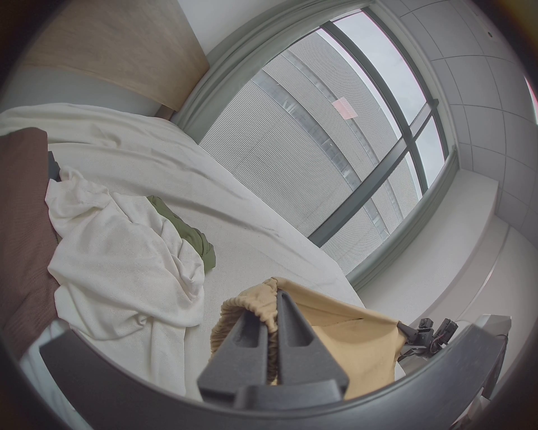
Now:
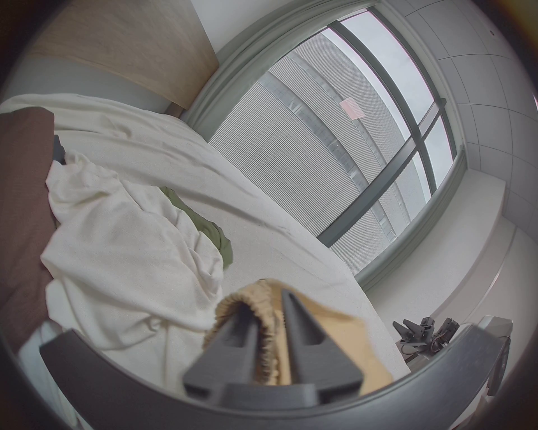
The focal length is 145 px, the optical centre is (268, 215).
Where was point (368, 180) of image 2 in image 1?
[361, 179]
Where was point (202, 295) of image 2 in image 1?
[183, 297]
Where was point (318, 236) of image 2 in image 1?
[309, 235]
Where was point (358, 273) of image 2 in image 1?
[351, 272]
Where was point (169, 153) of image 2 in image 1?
[158, 159]
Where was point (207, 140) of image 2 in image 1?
[197, 142]
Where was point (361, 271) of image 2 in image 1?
[353, 270]
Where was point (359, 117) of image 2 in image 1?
[352, 116]
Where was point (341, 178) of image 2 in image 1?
[335, 177]
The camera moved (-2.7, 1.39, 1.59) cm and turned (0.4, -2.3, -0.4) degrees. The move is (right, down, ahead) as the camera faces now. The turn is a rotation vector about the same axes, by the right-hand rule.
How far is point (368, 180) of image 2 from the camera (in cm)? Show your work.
Same point in image 1: (361, 179)
Lens distortion: too large to triangulate
Depth by eye ≈ 125.9 cm
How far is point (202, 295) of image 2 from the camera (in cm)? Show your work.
Same point in image 1: (183, 297)
Lens distortion: too large to triangulate
Depth by eye ≈ 12.7 cm
